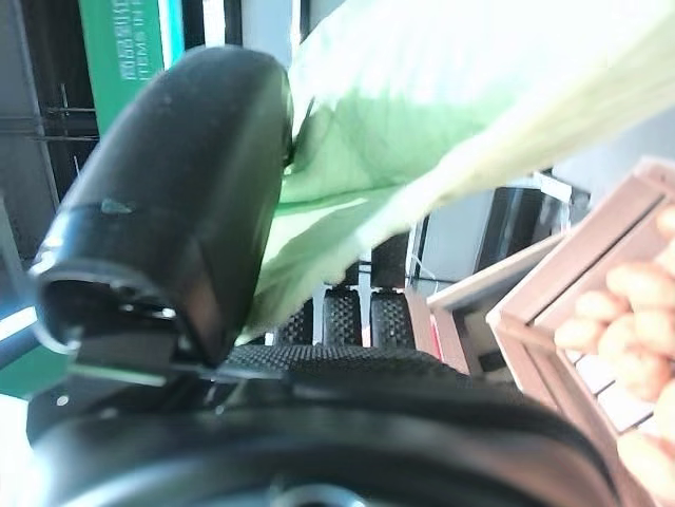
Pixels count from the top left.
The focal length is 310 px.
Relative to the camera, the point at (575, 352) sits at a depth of 56cm.
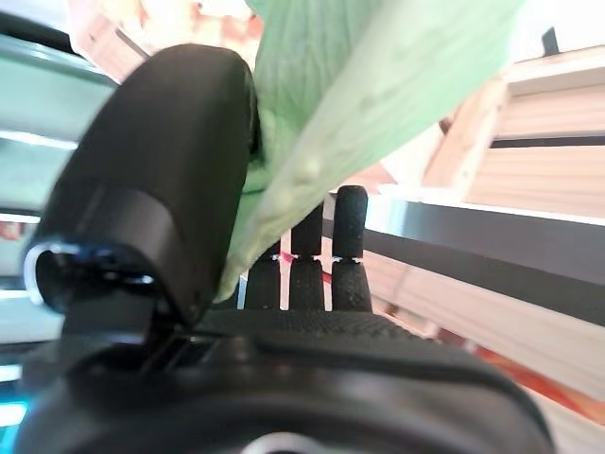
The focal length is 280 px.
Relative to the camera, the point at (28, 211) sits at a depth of 180cm.
